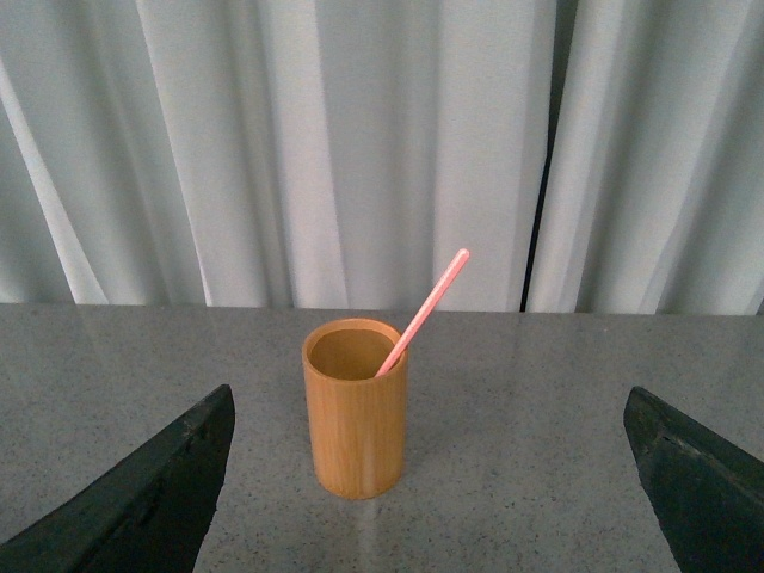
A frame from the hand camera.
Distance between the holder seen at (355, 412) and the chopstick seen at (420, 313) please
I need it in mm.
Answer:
About 84 millimeters.
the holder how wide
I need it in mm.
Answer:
Something like 74 millimeters.
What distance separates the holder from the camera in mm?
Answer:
It's 337 millimeters away.
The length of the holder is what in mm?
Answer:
I'd guess 147 millimeters.
